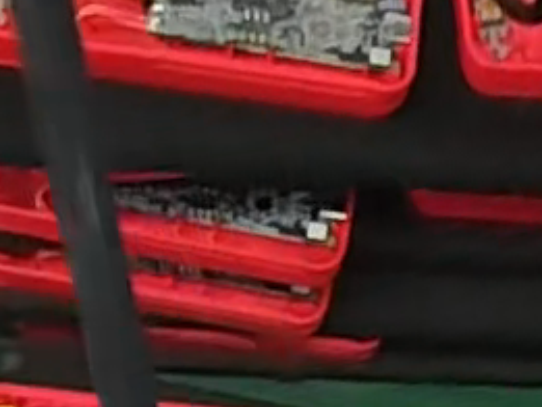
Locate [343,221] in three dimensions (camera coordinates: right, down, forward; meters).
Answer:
(0.021, 0.005, 0.343)

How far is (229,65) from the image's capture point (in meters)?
0.310

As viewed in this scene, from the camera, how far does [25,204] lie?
0.340 m

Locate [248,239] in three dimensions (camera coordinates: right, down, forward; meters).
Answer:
(-0.006, 0.010, 0.339)

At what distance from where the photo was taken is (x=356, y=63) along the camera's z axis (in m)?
0.314

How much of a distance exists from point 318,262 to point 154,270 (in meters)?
0.053

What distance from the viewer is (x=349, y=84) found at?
30.8 centimetres

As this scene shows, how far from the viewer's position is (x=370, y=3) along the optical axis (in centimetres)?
32.4

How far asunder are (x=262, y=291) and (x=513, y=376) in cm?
9.8

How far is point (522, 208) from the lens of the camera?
36.1 centimetres

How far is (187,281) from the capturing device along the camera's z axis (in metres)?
0.357

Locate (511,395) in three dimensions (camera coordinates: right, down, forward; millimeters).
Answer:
(80, 64, 392)

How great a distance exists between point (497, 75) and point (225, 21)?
0.073m

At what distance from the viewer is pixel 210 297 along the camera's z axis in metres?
0.353

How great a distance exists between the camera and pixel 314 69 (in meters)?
0.311

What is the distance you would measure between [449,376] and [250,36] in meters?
0.144
